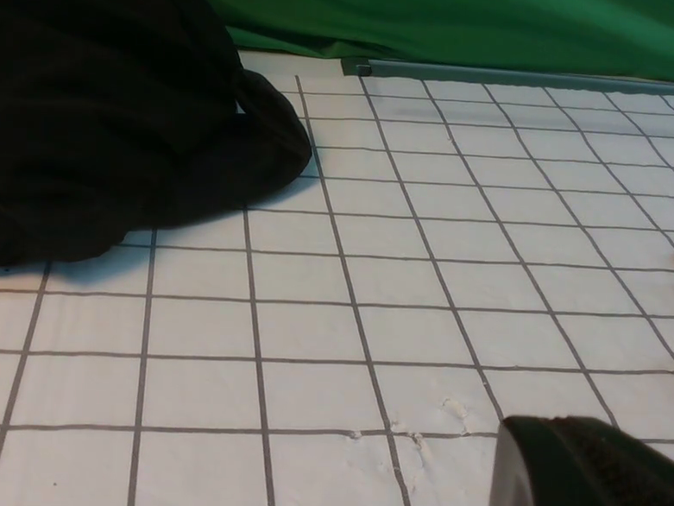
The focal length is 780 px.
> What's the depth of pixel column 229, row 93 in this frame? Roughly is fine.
Approx. 45 cm.
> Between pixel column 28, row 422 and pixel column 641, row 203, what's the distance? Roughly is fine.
Approx. 39 cm.
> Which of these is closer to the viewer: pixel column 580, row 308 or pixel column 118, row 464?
Pixel column 118, row 464.
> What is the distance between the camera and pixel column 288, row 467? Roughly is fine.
Approx. 29 cm.
